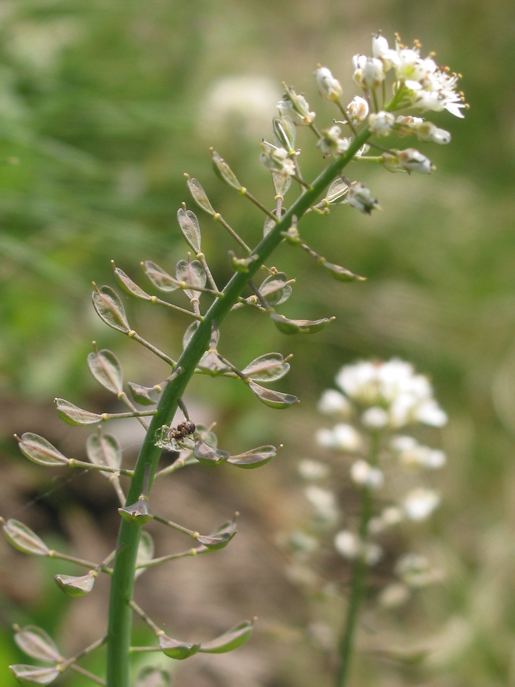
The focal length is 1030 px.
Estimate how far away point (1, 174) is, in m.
0.196
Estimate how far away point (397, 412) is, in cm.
17.8
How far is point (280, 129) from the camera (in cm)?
11.3
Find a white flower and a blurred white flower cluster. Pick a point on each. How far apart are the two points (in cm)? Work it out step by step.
White flower: at (417, 453), depth ≈ 18.0 cm
Blurred white flower cluster: at (374, 468), depth ≈ 17.4 cm
Offset in the image plane ≈ 0.8 cm
Depth offset = 18.0 - 17.4 = 0.6 cm
Distance = √(offset in the image plane² + depth offset²) = √(0.8² + 0.6²) = 1.0 cm
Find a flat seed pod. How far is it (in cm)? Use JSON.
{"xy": [298, 324], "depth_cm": 10.9}
